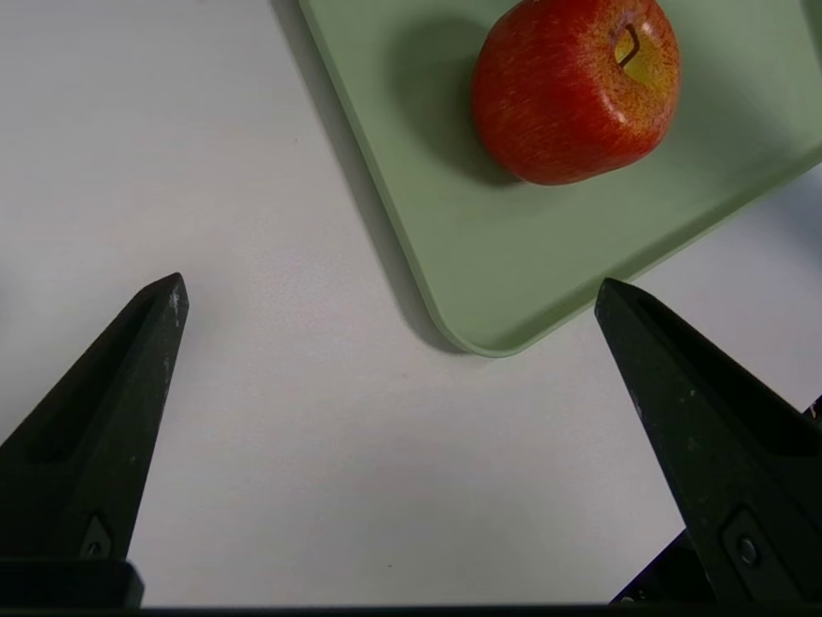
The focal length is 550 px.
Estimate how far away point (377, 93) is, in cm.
23.3
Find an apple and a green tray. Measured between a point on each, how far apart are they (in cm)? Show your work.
Apple: pixel (574, 88), depth ≈ 19.4 cm
Green tray: pixel (513, 247), depth ≈ 25.8 cm
Offset across the image ≈ 4.9 cm
Depth offset = 25.8 - 19.4 = 6.4 cm
Distance = sqrt(offset across the image^2 + depth offset^2) = sqrt(4.9^2 + 6.4^2) = 8.1 cm
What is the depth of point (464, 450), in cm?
24.2
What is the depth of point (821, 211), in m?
0.371
